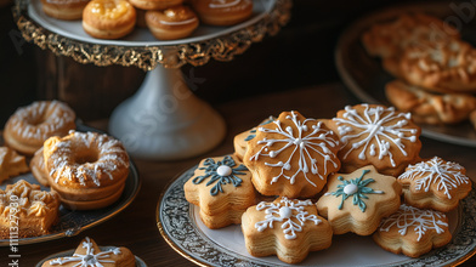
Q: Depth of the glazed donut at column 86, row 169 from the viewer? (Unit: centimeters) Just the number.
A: 89.6
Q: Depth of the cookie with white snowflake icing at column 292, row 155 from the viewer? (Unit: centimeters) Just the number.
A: 81.8
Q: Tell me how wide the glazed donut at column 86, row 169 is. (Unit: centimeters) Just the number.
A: 7.5
